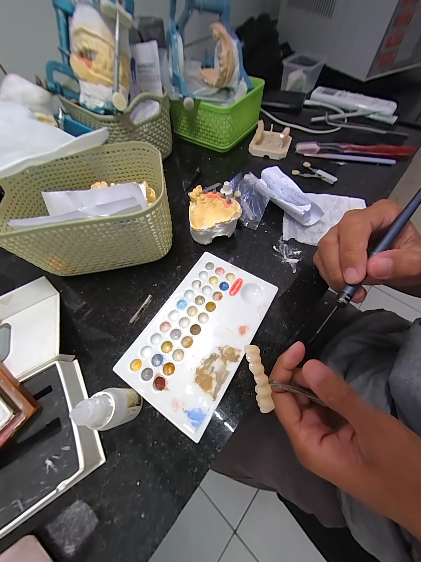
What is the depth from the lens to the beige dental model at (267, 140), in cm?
33.6
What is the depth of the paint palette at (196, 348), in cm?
19.3
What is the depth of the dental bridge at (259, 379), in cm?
13.7
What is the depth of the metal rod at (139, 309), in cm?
20.9
